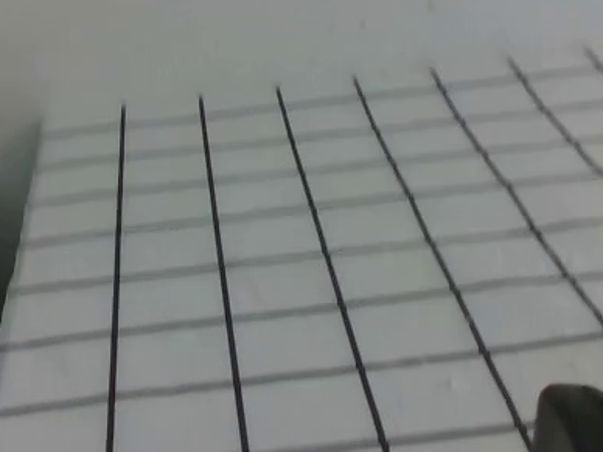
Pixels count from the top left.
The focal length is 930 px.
(1) Let me check the distance from pixel (x=219, y=269) to pixel (x=485, y=222). Answer in mm. Just the number.
Solution: 130
(2) Q: distance between pixel (x=271, y=83) and pixel (x=306, y=48), in mm? Just the number.
Solution: 31
(3) Checking: how far is pixel (x=237, y=176) from pixel (x=94, y=213), in mm? Just the number.
Solution: 80
(4) In this picture, how far from the camera is pixel (x=306, y=48), in mm? Just the number.
Solution: 584
(5) Given pixel (x=137, y=291) and pixel (x=271, y=83), return the one closer to the camera.
Solution: pixel (x=137, y=291)
(6) Depth estimate for pixel (x=94, y=213), please. Answer in mm. Just the number.
Solution: 481
